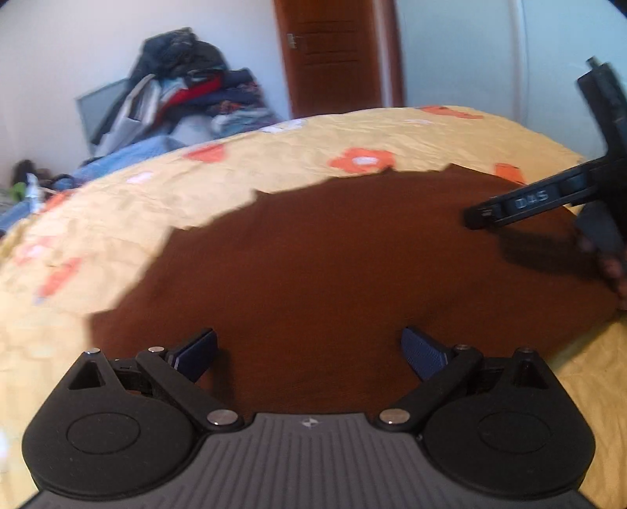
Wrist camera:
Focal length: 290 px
Seen from the camera, point (305,9) lies at a depth of 174.1 centimetres.
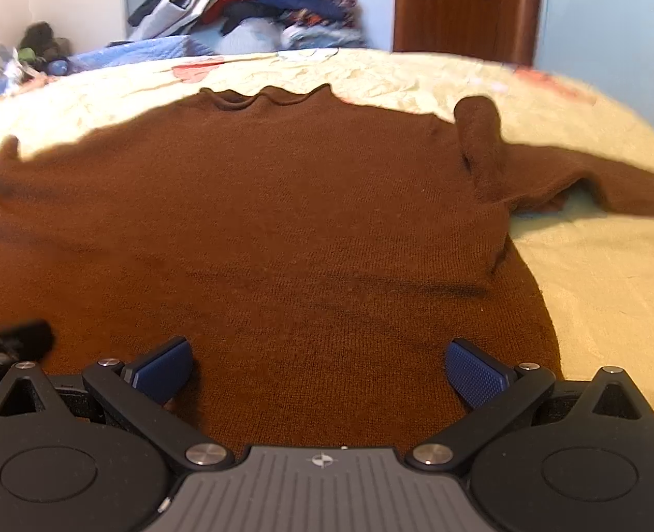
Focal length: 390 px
Seen from the camera, point (343,245) lies at a depth of 19.8 centimetres.
